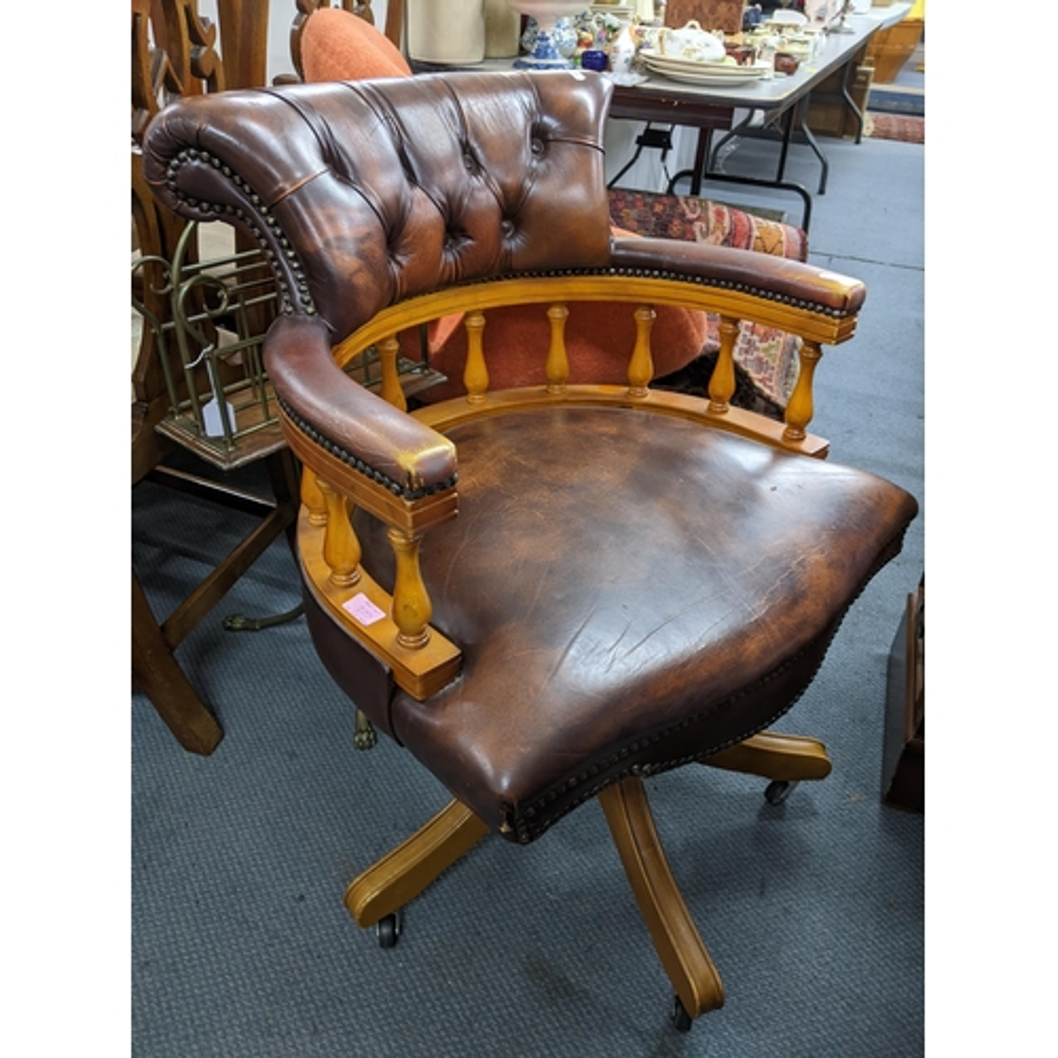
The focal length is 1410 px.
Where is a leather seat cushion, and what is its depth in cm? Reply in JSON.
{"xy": [623, 602], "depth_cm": 124.3}
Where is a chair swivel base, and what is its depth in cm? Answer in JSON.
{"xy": [633, 855], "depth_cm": 143.3}
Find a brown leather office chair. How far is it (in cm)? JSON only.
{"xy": [553, 487], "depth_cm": 137.7}
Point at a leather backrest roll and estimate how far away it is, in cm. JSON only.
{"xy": [394, 178], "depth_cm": 137.4}
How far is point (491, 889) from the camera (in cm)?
153.8
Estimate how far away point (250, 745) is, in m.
1.701
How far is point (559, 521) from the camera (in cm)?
132.8
